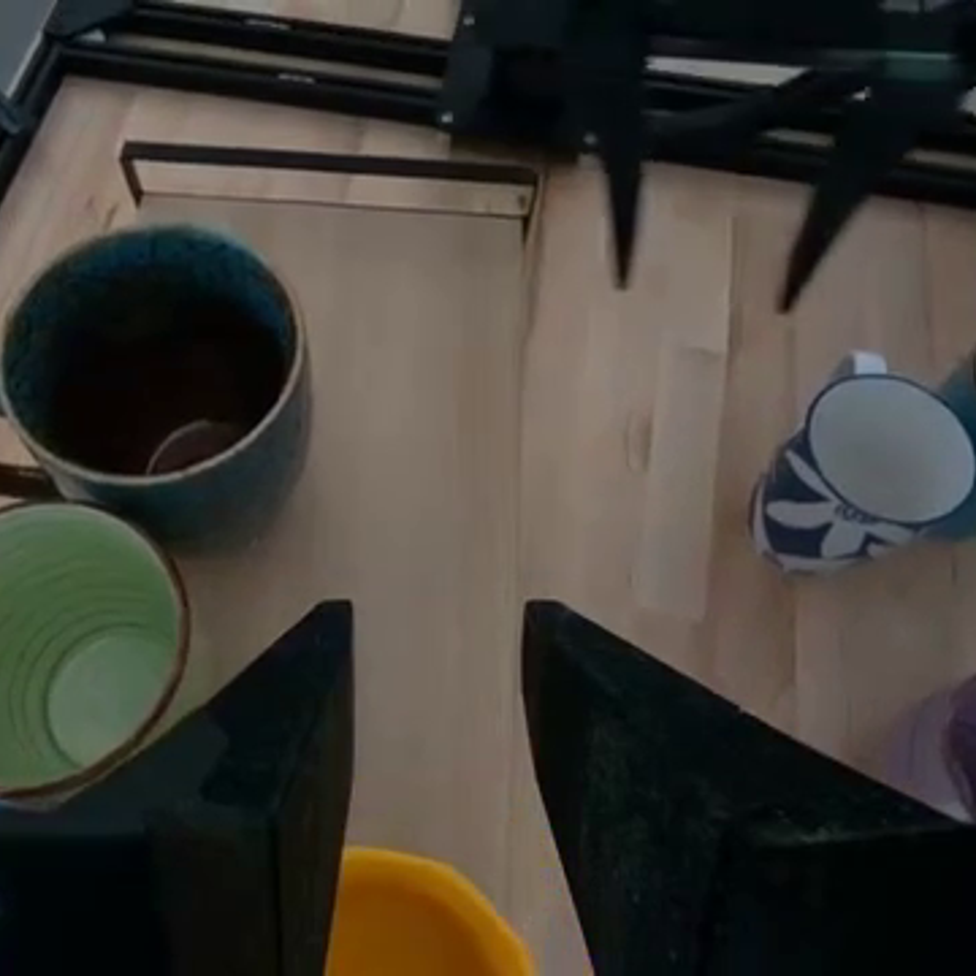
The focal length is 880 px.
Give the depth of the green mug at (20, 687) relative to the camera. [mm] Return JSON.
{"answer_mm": 283}
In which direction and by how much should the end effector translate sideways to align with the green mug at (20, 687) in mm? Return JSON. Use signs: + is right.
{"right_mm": -125}
